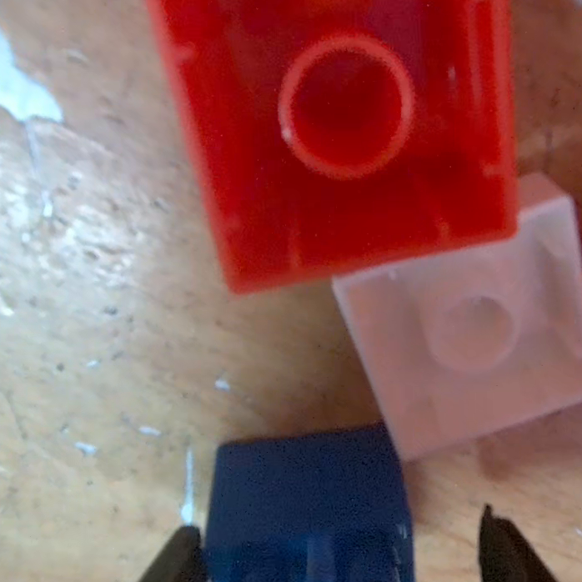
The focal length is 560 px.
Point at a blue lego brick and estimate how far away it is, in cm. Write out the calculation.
Location: (308, 526)
Opposite edges: (210, 577), (412, 552)
Apparent size = sqrt((412 - 210)^2 + (577 - 552)^2) = 204 px
True size: about 3.1 cm
Distance from the camera = focal length * true size / apparent size = 560 * 3.1 / 204 = 8.5 cm
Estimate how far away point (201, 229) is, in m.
0.083
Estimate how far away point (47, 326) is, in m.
0.087
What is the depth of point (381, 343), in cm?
7.7
